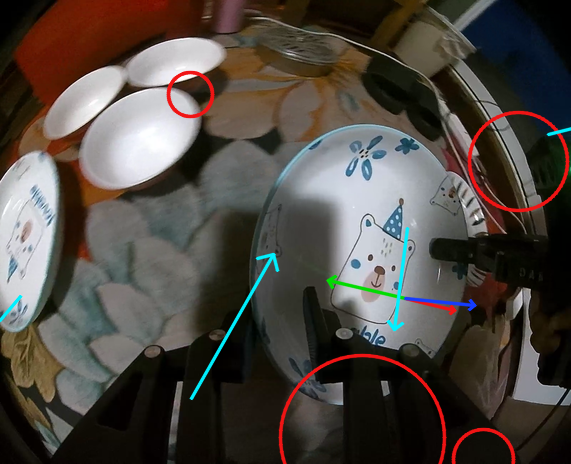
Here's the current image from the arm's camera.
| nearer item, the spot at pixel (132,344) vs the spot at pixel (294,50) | the spot at pixel (132,344) |
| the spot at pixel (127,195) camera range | 0.17 m |
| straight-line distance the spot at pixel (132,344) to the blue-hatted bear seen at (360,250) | 0.20 m |
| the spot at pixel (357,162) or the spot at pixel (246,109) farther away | the spot at pixel (246,109) |
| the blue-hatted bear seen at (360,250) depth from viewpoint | 0.15 m |
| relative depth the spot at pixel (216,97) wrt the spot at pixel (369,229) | 0.07 m |
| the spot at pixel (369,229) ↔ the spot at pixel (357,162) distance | 0.05 m |
